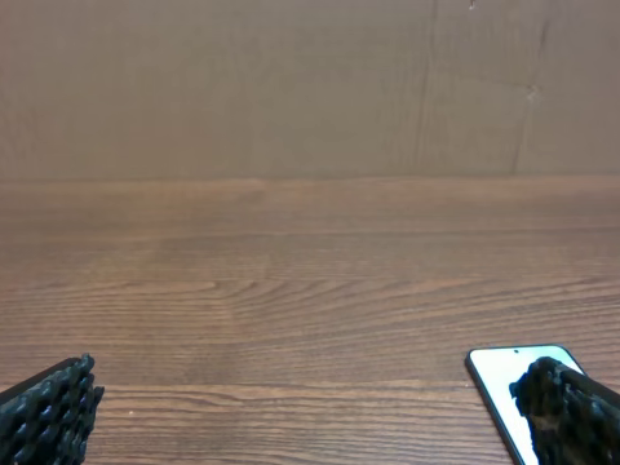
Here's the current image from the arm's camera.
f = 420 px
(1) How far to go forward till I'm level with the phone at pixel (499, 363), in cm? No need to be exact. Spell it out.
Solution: sixteen centimetres
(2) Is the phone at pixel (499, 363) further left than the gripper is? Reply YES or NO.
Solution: NO
